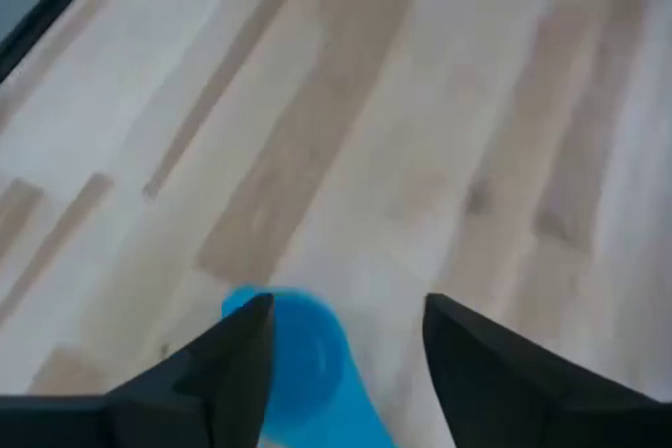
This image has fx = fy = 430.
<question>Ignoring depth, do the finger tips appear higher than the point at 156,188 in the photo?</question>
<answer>No.</answer>
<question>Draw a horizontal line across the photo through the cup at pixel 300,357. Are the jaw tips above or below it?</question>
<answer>The jaw tips appear above the cup at pixel 300,357 in the photo.</answer>
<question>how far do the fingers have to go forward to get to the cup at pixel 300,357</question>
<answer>86 mm more.</answer>
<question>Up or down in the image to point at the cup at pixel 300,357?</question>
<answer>Head down to aim at the cup at pixel 300,357.</answer>
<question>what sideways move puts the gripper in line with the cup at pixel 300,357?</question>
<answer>Roughly 16 mm left.</answer>
